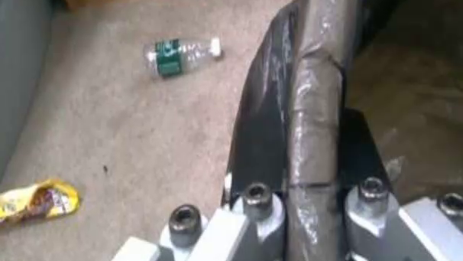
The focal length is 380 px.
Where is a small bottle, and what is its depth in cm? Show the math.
Location: (172, 57)
Edges: (146, 63), (220, 45)
Size in the image = sqrt((220 - 146)^2 + (63 - 45)^2) = 76 px
Actual size ≈ 17.0 cm
Depth = focal length * actual size / size in the image = 380 * 17.0 / 76 = 85.0 cm
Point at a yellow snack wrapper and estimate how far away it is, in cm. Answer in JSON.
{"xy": [50, 198], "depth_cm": 68.9}
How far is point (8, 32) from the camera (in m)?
0.837
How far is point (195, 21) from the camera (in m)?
1.002
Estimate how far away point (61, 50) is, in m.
1.000
